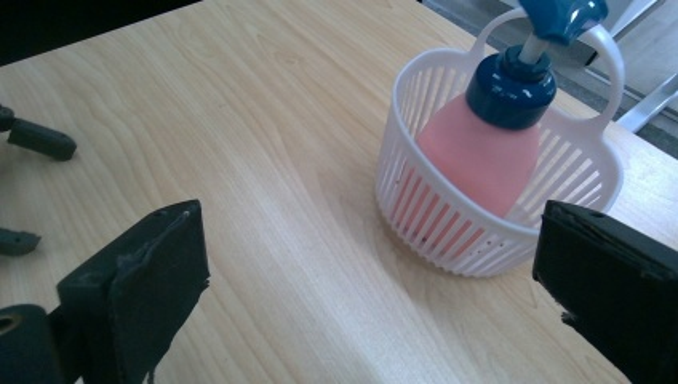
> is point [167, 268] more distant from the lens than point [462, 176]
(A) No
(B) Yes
(A)
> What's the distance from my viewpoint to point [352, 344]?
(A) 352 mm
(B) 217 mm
(B)
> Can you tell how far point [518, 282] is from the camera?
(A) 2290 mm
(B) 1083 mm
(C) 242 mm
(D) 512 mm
(C)
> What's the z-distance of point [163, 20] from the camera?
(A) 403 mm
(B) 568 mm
(A)
